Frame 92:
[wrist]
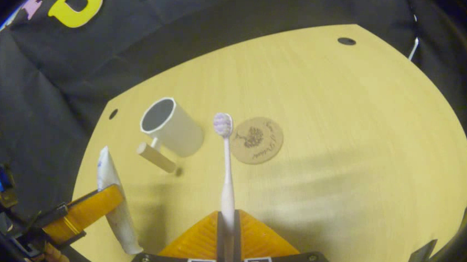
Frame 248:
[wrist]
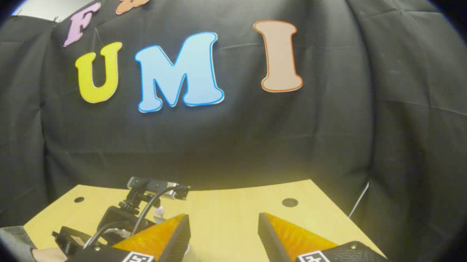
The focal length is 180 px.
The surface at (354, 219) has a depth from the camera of 699 mm.
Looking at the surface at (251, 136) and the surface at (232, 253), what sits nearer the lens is the surface at (232, 253).
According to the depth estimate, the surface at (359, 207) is 685 mm from the camera.
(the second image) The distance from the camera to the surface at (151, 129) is 703 mm.
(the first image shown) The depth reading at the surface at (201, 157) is 334 mm.
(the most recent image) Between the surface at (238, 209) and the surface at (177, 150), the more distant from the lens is the surface at (177, 150).
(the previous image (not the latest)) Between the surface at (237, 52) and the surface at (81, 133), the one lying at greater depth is the surface at (81, 133).
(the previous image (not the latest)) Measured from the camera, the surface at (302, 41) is 482 mm away.
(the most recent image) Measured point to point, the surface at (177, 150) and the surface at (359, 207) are 990 mm apart.
